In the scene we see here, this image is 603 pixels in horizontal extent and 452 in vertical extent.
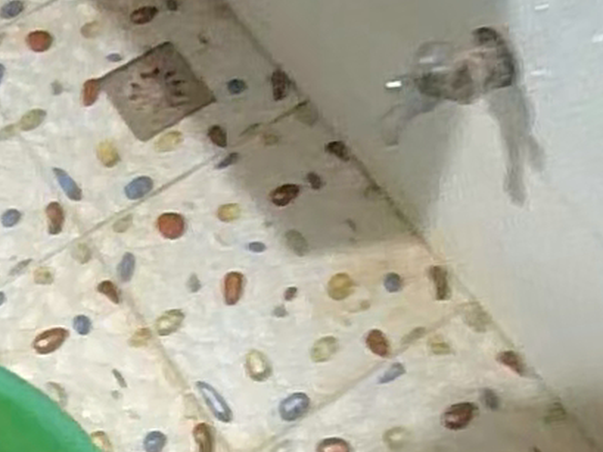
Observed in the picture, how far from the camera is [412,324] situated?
3.378 ft

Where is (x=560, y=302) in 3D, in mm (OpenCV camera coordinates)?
(261, 77, 994)

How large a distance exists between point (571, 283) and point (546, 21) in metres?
0.271

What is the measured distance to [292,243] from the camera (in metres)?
1.067

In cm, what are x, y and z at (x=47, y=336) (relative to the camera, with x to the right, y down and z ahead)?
(-26.8, 11.7, 100.9)

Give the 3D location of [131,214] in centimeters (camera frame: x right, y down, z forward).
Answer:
(-19.0, -1.3, 107.3)

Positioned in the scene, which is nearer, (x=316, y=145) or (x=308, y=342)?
(x=308, y=342)

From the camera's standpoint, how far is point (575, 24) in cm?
84.9

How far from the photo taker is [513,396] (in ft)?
3.302

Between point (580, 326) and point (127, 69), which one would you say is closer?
point (580, 326)

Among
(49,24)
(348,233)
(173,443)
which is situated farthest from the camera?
(49,24)

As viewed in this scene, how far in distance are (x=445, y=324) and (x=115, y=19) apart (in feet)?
1.811

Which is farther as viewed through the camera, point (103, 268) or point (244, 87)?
point (244, 87)

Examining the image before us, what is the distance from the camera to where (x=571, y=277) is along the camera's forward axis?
0.980 metres

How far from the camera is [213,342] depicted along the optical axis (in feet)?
3.330

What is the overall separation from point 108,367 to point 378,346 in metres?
0.283

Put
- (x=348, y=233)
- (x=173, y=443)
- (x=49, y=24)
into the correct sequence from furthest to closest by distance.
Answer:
(x=49, y=24) → (x=348, y=233) → (x=173, y=443)

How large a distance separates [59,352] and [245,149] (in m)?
0.312

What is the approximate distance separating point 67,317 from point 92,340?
0.126 feet

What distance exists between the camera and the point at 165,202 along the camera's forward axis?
1.079 meters

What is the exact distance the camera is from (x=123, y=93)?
3.742ft

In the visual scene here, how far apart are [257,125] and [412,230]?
0.223m

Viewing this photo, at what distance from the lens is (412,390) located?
1000mm
